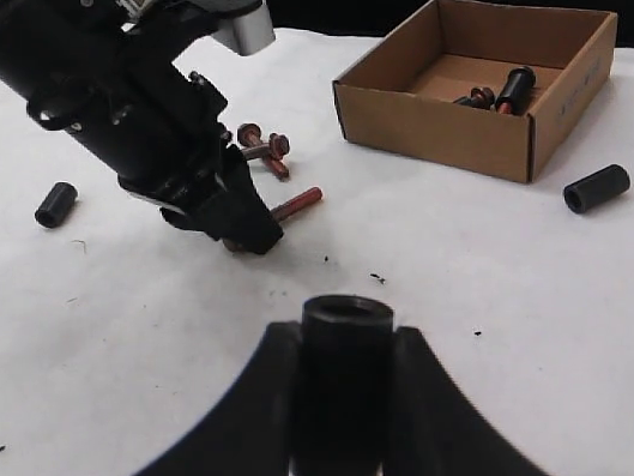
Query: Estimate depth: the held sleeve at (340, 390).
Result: 105 millimetres
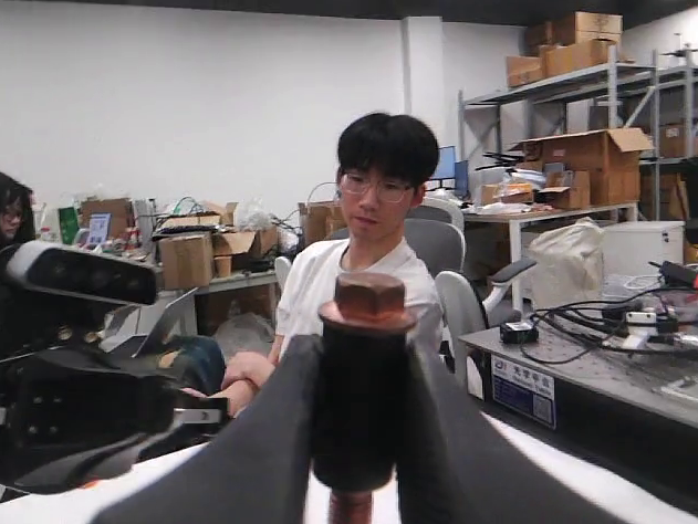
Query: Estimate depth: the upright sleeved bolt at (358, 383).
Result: 109 millimetres
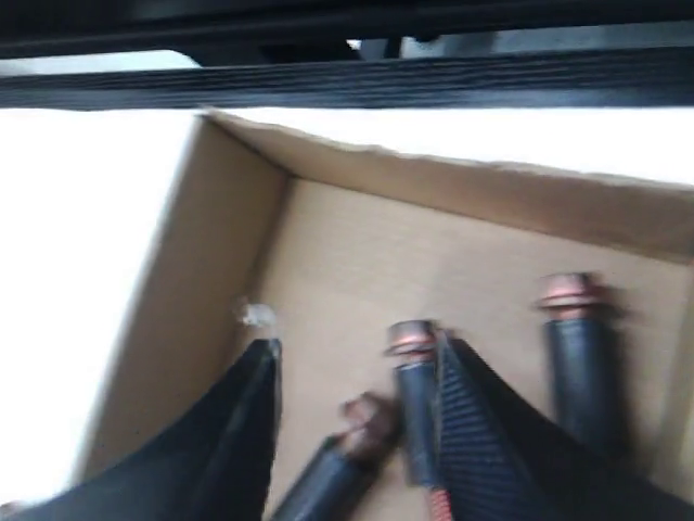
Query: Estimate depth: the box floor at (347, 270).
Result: 192 millimetres
